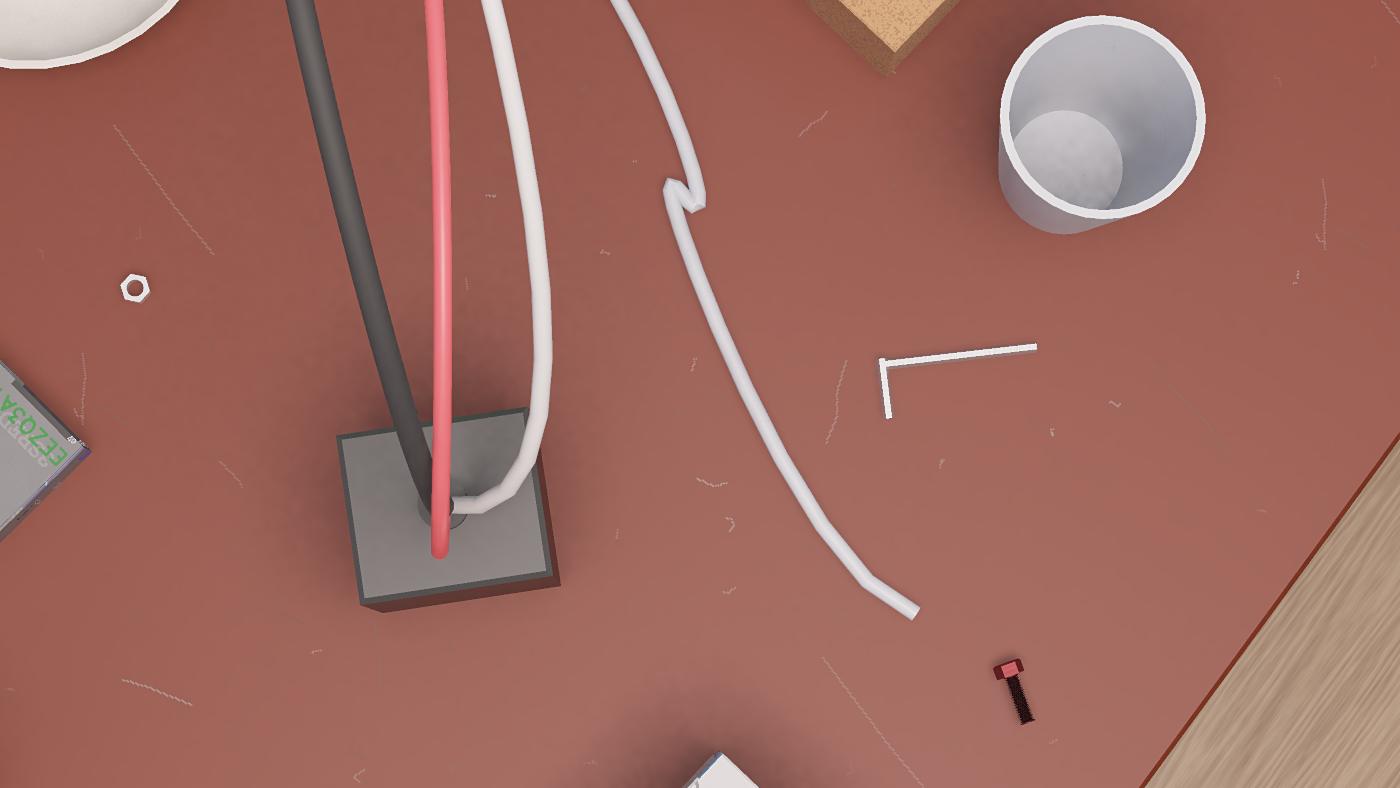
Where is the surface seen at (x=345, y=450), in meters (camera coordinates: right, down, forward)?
(-0.121, 0.019, 1.182)

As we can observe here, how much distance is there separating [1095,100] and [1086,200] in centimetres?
4.0

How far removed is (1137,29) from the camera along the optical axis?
118.6 centimetres

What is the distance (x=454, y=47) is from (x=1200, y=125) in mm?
290

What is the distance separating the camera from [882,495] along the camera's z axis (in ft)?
4.22

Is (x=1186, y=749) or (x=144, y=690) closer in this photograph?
(x=144, y=690)

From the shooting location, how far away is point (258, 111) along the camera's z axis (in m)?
1.30

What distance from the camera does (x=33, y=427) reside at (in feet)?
4.15

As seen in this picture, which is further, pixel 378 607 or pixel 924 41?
pixel 924 41

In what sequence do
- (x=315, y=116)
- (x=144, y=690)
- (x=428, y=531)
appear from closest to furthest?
(x=315, y=116) < (x=428, y=531) < (x=144, y=690)

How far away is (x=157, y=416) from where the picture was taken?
1285 mm

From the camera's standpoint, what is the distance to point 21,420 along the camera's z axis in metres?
1.26

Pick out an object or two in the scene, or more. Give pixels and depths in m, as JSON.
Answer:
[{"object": "nut", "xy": [128, 283], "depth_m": 1.285}]

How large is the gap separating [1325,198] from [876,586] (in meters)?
0.22

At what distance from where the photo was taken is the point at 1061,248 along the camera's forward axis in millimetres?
1295

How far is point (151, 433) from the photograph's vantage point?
128.5cm

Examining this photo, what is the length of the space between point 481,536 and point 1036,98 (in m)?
0.27

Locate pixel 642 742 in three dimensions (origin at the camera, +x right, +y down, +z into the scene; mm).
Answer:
(-21, 128, 1276)
